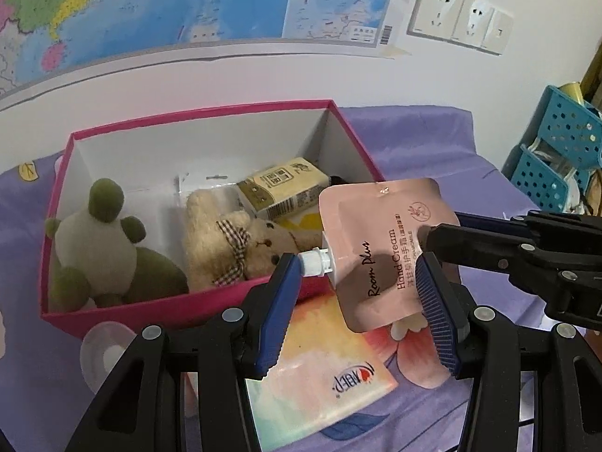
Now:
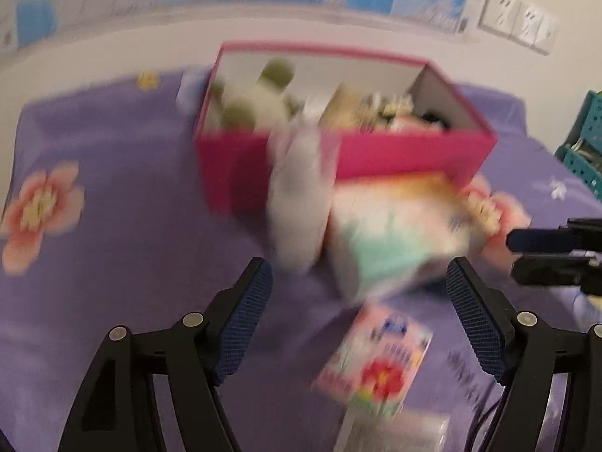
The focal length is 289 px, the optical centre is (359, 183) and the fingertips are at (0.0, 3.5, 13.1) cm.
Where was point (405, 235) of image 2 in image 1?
[277, 411]
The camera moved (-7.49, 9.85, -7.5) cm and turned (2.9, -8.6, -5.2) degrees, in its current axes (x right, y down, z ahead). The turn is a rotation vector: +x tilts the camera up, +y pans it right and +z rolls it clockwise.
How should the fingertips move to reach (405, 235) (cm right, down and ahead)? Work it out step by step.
Match in image 1: (277, 411)
Lens distortion: too large to triangulate
Depth ~ 19.8 cm
Right of the camera = (x - centre x) * depth / focal length = (405 - 359) * 19.8 / 289 = 3.2 cm
Down from the camera = (y - centre y) * depth / focal length = (235 - 183) * 19.8 / 289 = 3.6 cm
From the fingertips = (right, down, depth) - fingertips = (3.2, 3.6, 19.8) - (0.0, 3.5, 13.1) = (3.2, 0.1, 6.7) cm
Between the fingers? no
